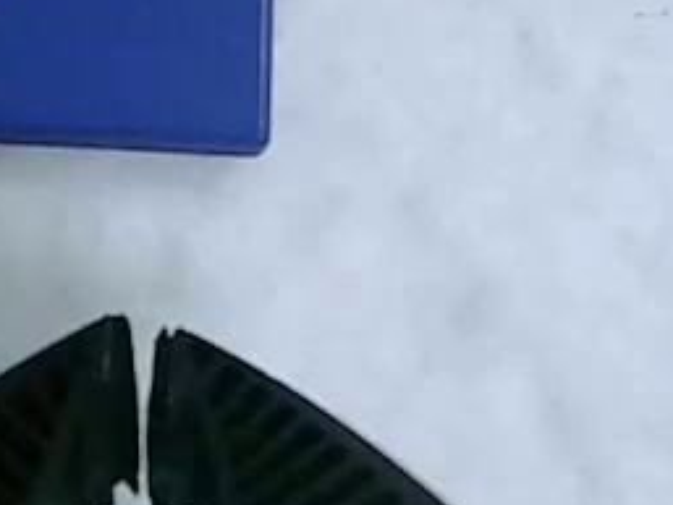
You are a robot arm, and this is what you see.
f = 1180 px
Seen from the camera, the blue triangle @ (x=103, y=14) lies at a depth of 129 mm.
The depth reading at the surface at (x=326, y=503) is 103 mm.
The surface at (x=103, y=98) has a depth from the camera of 128 mm.
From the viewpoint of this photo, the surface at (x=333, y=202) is 140 mm away.
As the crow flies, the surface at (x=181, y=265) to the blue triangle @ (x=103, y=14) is 30 mm.
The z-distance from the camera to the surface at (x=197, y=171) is 137 mm.
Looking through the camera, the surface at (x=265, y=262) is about 138 mm away.
